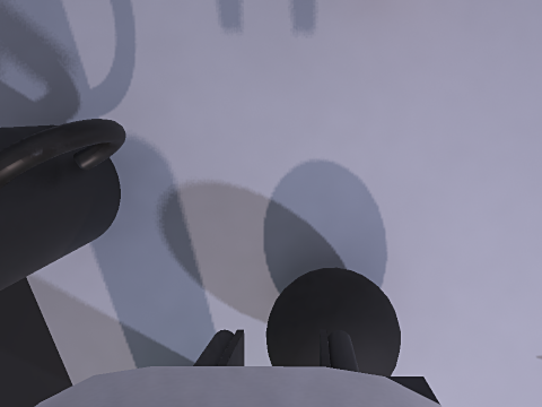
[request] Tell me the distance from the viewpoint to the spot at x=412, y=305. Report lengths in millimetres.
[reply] 240 mm or so.
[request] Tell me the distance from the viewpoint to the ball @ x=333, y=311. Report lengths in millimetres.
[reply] 186 mm or so.
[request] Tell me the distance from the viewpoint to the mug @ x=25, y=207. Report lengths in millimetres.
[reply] 175 mm or so.
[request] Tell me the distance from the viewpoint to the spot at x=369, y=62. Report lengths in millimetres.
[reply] 216 mm or so.
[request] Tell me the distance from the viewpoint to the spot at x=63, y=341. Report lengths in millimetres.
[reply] 275 mm or so.
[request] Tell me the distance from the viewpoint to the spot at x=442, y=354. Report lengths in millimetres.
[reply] 243 mm or so.
